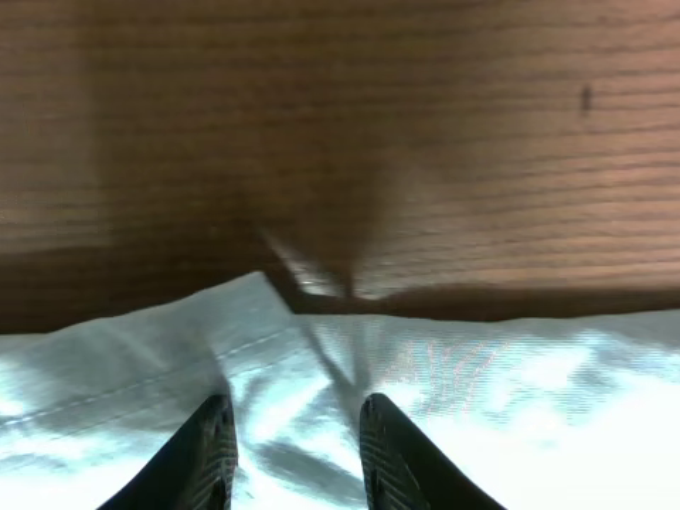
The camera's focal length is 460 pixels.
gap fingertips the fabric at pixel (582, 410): 7cm
